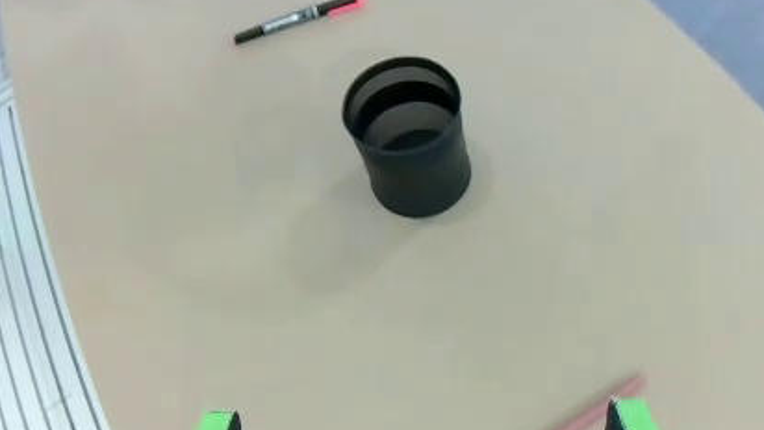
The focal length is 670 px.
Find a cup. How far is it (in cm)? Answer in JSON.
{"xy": [403, 121], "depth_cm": 51.9}
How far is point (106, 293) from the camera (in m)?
0.538
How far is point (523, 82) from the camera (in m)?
0.566
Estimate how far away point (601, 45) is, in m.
0.571
